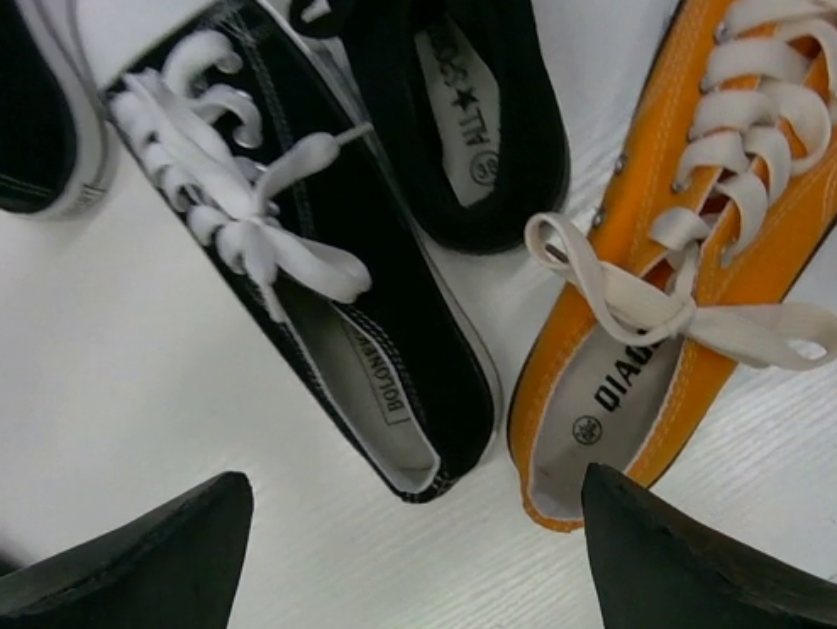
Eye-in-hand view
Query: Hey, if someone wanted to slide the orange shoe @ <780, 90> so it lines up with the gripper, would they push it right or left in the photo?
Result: left
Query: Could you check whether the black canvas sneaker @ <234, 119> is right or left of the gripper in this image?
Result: left
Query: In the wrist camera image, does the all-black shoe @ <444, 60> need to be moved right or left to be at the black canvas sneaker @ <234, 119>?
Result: left
